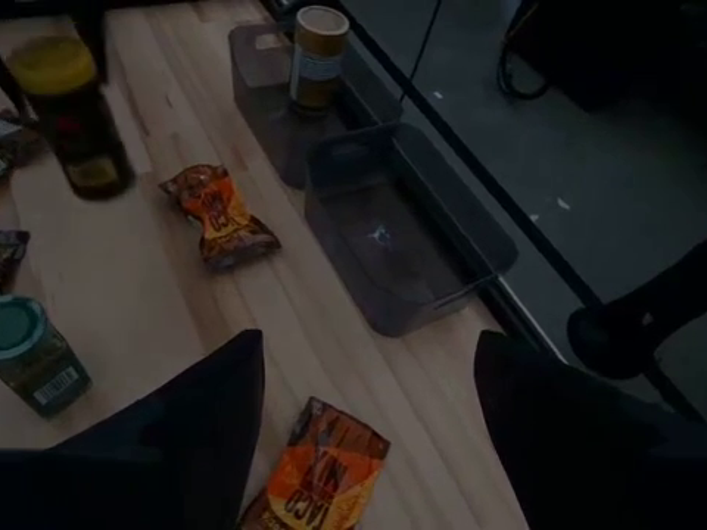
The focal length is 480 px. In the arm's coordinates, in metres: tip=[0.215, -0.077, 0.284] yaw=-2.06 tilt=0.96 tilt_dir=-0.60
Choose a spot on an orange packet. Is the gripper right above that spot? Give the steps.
Orange packet: pixel (318, 490)
Where the gripper would land: (285, 512)
Error right in the picture ≈ 0.025 m
Error up in the picture ≈ 0.015 m
Picture right, in the arm's axes = (cos(yaw), sin(yaw)) = (cos(-2.06), sin(-2.06)) = (-0.470, -0.883)
Picture up, in the arm's axes = (-sin(yaw), cos(yaw)) = (0.883, -0.470)
Move = error right · picture right + error up · picture up = 0.025 · (-0.470, -0.883) + 0.015 · (0.883, -0.470) = (0.001, -0.029) m
Goal = tip + move = (0.215, -0.077) + (0.001, -0.029) = (0.216, -0.106) m
Distance to move = √(0.001² + (-0.029)²) = 0.029 m
Lined up (within 0.02 m)? 0.029 ≥ 0.02, so no
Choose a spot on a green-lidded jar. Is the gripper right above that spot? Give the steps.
Green-lidded jar: pixel (13, 340)
Where the gripper would land: (285, 512)
Error right in the picture ≈ -0.173 m
Error up in the picture ≈ 0.077 m
Picture right, in the arm's axes = (cos(yaw), sin(yaw)) = (cos(-2.06), sin(-2.06)) = (-0.470, -0.883)
Picture up, in the arm's axes = (-sin(yaw), cos(yaw)) = (0.883, -0.470)
Move = error right · picture right + error up · picture up = -0.173 · (-0.470, -0.883) + 0.077 · (0.883, -0.470) = (0.149, 0.117) m
Goal = tip + move = (0.215, -0.077) + (0.149, 0.117) = (0.364, 0.040) m
Distance to move = √(0.149² + 0.117²) = 0.189 m
Lined up (within 0.02 m)? 0.189 ≥ 0.02, so no
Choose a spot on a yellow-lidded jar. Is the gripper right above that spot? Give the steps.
Yellow-lidded jar: pixel (53, 71)
Where the gripper would land: (285, 512)
Error right in the picture ≈ -0.164 m
Error up in the picture ≈ 0.210 m
Picture right, in the arm's axes = (cos(yaw), sin(yaw)) = (cos(-2.06), sin(-2.06)) = (-0.470, -0.883)
Picture up, in the arm's axes = (-sin(yaw), cos(yaw)) = (0.883, -0.470)
Move = error right · picture right + error up · picture up = -0.164 · (-0.470, -0.883) + 0.210 · (0.883, -0.470) = (0.263, 0.046) m
Goal = tip + move = (0.215, -0.077) + (0.263, 0.046) = (0.478, -0.031) m
Distance to move = √(0.263² + 0.046²) = 0.267 m
Lined up (within 0.02 m)? 0.267 ≥ 0.02, so no
